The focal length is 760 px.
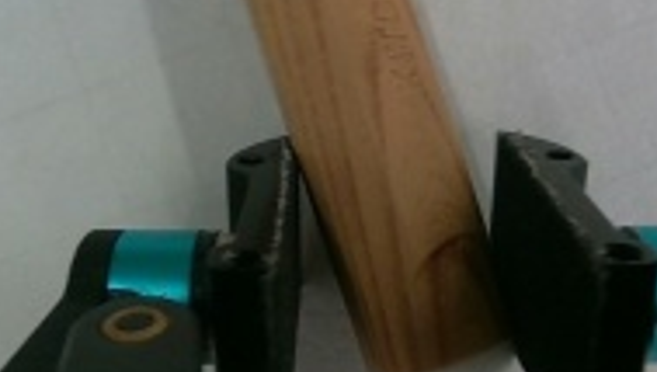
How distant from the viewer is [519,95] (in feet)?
0.353

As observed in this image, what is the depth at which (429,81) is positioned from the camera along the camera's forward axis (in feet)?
0.301

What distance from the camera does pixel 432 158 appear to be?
0.091 metres

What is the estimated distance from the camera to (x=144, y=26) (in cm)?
10.8

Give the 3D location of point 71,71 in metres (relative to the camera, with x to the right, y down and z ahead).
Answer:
(-0.037, -0.017, 0.108)

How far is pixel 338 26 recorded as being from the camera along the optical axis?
0.294 feet

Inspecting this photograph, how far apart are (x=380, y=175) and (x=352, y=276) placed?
0.043ft

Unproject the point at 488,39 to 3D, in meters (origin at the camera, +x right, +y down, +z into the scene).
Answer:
(0.023, -0.021, 0.107)

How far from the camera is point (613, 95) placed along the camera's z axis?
0.352 feet

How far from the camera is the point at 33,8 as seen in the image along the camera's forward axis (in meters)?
0.108

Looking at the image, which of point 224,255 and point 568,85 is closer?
point 224,255

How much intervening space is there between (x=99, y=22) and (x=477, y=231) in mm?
62

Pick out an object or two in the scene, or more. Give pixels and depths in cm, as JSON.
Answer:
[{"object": "handle", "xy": [349, 50], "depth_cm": 9.0}]

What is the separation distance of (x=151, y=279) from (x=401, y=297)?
33 millimetres

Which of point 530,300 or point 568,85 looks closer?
point 530,300

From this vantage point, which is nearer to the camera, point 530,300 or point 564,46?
point 530,300

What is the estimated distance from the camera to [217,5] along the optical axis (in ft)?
0.353
